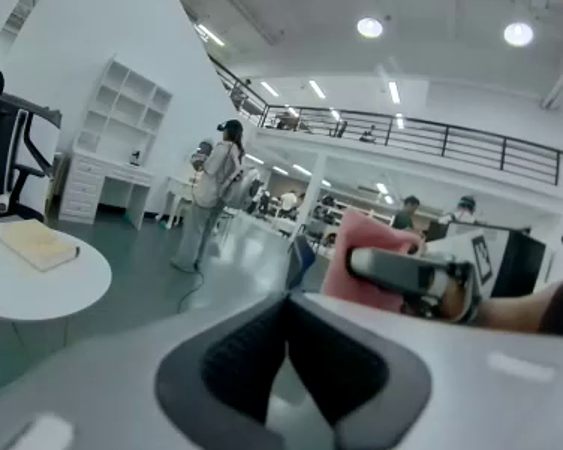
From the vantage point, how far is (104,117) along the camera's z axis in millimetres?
2178

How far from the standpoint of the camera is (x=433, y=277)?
0.616ft

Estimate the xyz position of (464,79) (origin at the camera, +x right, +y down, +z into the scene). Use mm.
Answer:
(4197, -3073, 3543)

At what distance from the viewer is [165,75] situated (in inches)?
102.05

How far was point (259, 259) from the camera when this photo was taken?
147.33 inches

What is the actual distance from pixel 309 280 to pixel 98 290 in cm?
309.6

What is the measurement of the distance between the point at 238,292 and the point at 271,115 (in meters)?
6.316

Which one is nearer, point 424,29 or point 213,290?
point 213,290

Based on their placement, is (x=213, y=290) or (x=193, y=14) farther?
(x=193, y=14)

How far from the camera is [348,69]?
504.7 centimetres

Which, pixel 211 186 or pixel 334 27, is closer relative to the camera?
pixel 211 186

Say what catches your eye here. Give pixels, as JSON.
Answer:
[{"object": "book", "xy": [41, 244]}]

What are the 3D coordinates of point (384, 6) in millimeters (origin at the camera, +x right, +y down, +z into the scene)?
(2421, -4903, 3404)

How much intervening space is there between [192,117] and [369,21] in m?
3.978

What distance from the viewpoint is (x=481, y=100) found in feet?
11.862

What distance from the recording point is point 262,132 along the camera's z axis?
650.6 centimetres

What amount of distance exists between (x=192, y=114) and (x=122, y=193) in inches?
65.62

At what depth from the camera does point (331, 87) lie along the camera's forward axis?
7145mm
